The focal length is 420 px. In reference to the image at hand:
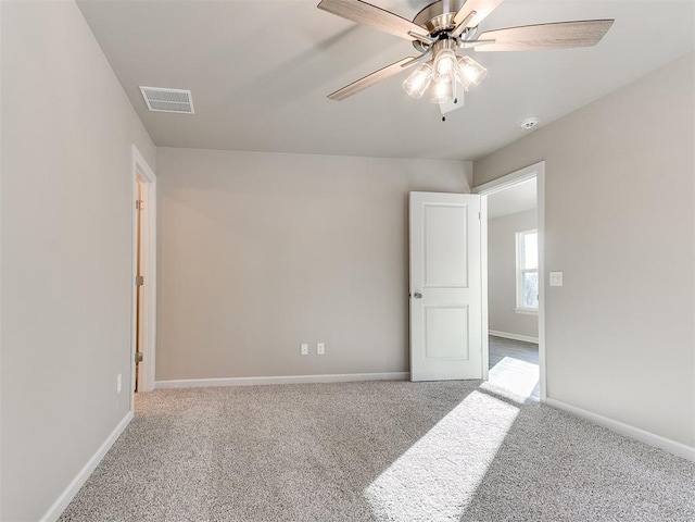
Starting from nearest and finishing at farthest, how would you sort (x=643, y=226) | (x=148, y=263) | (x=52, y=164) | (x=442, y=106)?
(x=52, y=164), (x=442, y=106), (x=643, y=226), (x=148, y=263)

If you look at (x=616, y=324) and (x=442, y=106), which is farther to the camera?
(x=616, y=324)

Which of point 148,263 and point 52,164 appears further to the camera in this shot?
point 148,263

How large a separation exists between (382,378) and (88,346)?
286cm

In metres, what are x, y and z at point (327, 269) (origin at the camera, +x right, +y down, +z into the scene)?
(-0.21, 0.08, 4.31)

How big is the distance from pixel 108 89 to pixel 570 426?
12.2 feet

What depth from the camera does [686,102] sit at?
2.45 metres

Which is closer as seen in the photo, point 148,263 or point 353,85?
point 353,85

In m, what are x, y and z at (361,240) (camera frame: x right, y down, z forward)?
(0.14, -0.21, 4.39)

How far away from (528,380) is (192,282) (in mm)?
3517

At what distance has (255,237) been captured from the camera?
4.19 metres

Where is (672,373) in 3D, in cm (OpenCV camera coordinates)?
(192, 66, 248)

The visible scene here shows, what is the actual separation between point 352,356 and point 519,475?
2.32 metres

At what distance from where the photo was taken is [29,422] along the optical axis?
1.56 metres

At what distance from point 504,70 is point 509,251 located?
5608mm

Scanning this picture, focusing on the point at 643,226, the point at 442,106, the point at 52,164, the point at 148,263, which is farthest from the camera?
the point at 148,263

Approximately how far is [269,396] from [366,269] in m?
1.58

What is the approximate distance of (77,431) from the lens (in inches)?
80.0

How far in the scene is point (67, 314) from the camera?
1.92 metres

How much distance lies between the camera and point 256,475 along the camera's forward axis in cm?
217

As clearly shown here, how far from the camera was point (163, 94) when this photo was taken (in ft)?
9.46

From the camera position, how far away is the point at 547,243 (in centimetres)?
346

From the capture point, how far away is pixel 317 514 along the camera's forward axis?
180 cm
